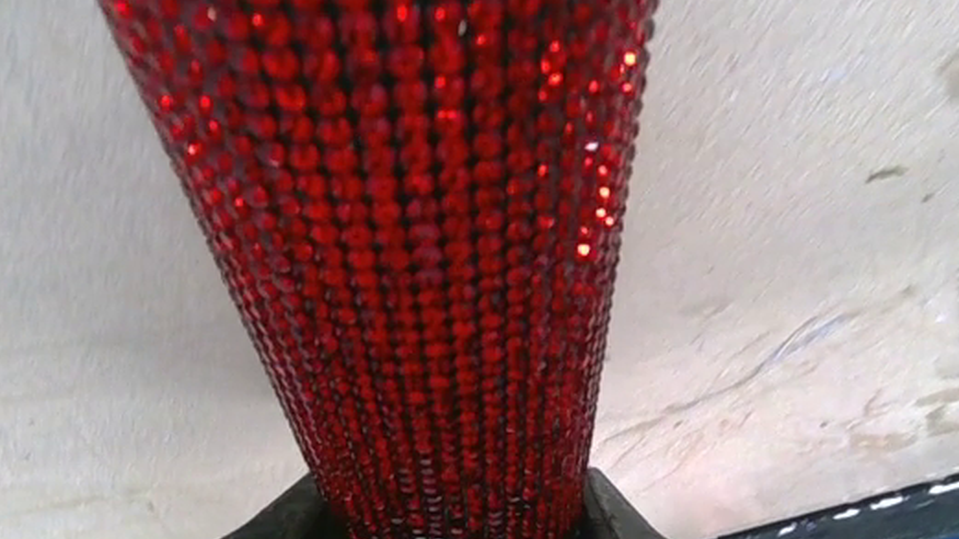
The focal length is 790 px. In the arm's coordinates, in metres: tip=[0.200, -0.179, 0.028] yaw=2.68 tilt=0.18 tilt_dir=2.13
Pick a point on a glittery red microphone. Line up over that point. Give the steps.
Glittery red microphone: pixel (381, 45)
Going straight down, the gripper lands at: (463, 475)
Gap right in the image ≈ -0.005 m
Gap up in the image ≈ 0.102 m
Image right, in the arm's axes = (cos(yaw), sin(yaw)) = (cos(2.68), sin(2.68)) = (-0.895, 0.445)
Image up, in the arm's axes = (-sin(yaw), cos(yaw)) = (-0.445, -0.895)
Move = gap right * image right + gap up * image up = -0.005 * (-0.895, 0.445) + 0.102 * (-0.445, -0.895) = (-0.041, -0.094) m
Goal = tip + move = (0.200, -0.179) + (-0.041, -0.094) = (0.159, -0.273) m
Length of the move = sqrt((-0.041)^2 + (-0.094)^2) = 0.103 m
Lined up before moving (within 0.02 m)? 0.103 >= 0.02, so no
